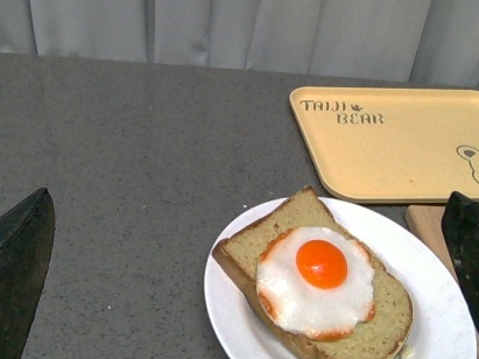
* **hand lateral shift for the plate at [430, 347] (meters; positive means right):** 0.156
